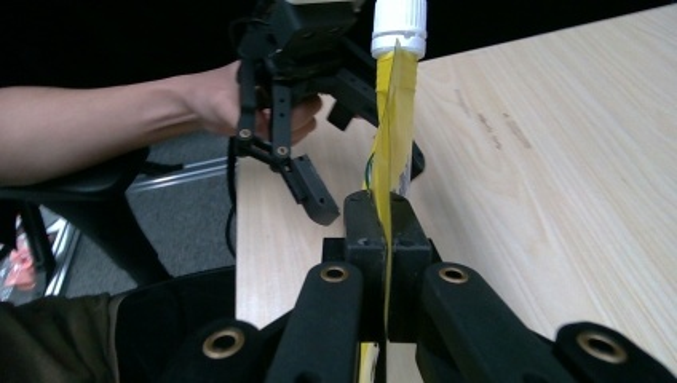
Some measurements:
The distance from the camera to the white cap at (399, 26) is 10 centimeters.
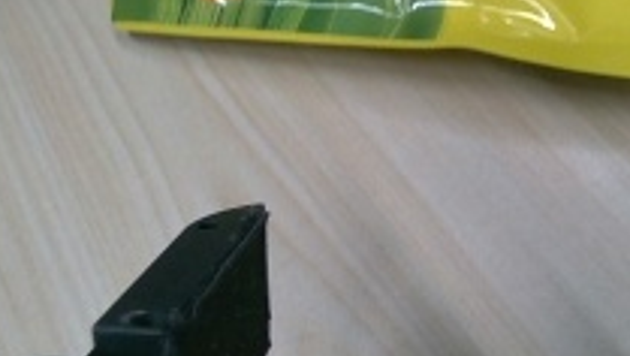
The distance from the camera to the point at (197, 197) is 17 centimeters.
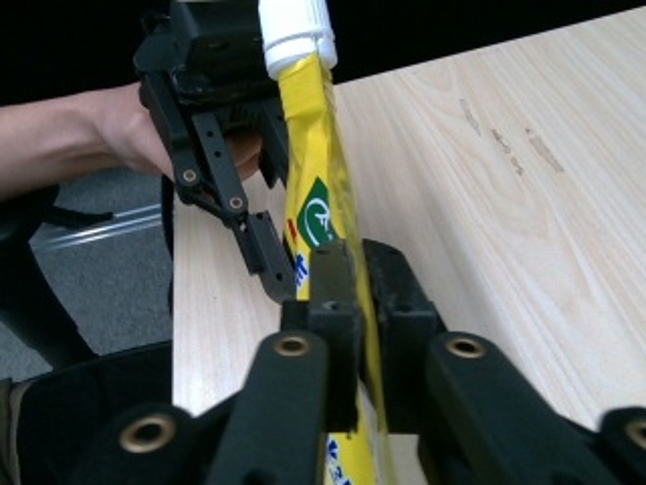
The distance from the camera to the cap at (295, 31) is 12 centimeters.
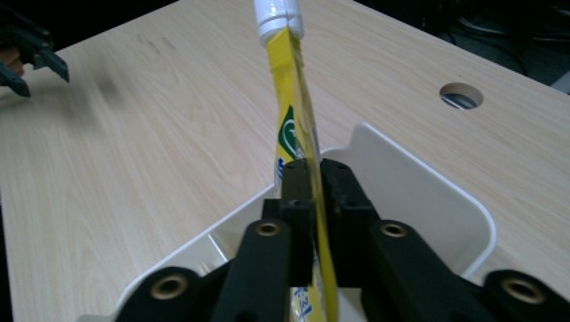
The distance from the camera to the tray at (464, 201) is 19 centimeters.
